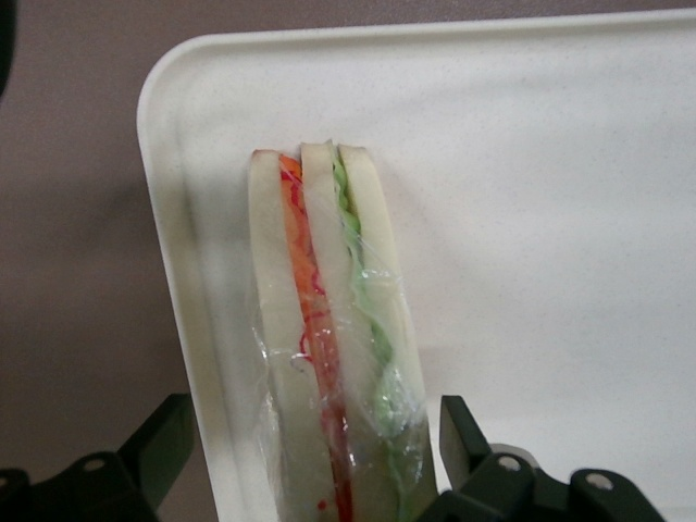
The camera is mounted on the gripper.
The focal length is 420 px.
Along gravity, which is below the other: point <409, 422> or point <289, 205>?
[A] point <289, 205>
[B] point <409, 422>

[A]

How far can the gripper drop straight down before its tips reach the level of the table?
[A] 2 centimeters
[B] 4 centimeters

[B]

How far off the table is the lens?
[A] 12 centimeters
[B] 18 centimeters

[B]

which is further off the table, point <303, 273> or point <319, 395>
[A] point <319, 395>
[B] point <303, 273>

[A]

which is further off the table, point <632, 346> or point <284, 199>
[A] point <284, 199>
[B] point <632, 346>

[A]

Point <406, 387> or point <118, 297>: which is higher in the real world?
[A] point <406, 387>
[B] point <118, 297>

[A]

